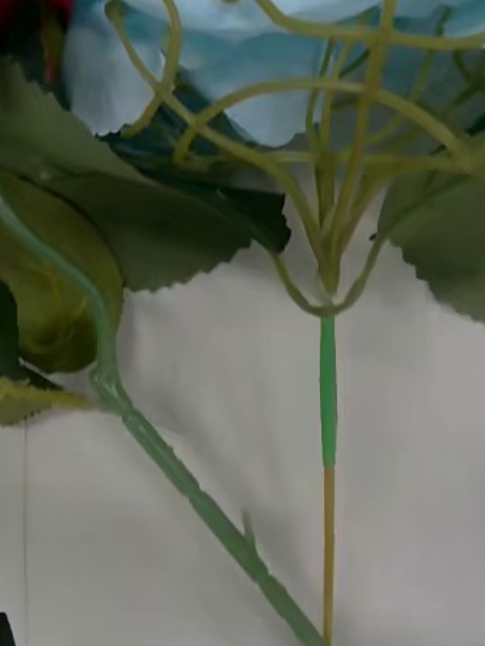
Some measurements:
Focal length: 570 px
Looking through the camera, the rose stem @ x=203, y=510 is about 18.4 centimetres away.
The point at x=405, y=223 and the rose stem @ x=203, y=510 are 11.0 centimetres apart.
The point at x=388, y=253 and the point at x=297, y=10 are 7.3 centimetres apart.
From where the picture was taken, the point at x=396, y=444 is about 16.7 centimetres away.
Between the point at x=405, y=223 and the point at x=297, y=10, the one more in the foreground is the point at x=297, y=10.
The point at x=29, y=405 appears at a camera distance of 18.4 centimetres.
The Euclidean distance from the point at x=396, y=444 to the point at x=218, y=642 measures 9.9 centimetres.
